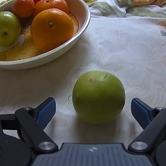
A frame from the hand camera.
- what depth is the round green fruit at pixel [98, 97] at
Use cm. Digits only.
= 13.3
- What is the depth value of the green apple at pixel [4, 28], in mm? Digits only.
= 191
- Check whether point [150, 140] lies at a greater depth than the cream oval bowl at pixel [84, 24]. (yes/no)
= no
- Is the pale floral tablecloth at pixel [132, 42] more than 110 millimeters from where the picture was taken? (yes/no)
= yes
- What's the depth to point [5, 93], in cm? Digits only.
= 18.5
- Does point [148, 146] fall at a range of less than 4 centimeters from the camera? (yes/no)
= no
